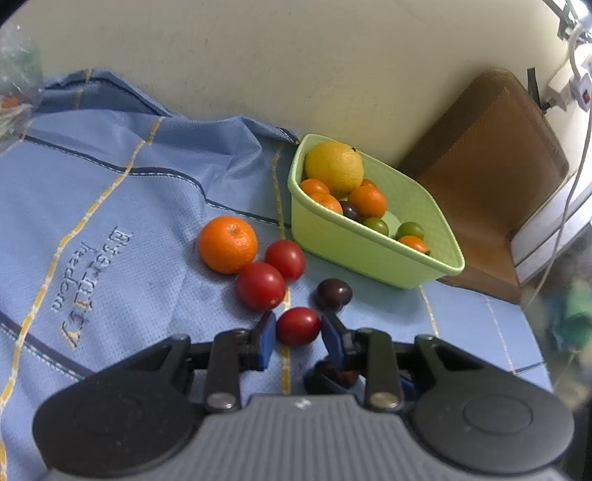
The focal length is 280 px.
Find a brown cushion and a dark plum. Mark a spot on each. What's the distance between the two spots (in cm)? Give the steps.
Brown cushion: at (492, 147), depth ≈ 29.2 cm
Dark plum: at (333, 293), depth ≈ 18.5 cm
Offset in the image plane ≈ 29.6 cm
Depth offset = 29.2 - 18.5 = 10.7 cm
Straight-line distance = √(offset in the image plane² + depth offset²) = √(29.6² + 10.7²) = 31.5 cm
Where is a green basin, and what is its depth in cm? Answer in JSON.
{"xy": [370, 255], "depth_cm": 20.7}
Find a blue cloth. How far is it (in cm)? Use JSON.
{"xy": [110, 207], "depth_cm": 16.3}
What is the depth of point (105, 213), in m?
0.157
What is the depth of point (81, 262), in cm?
12.8
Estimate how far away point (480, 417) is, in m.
0.046
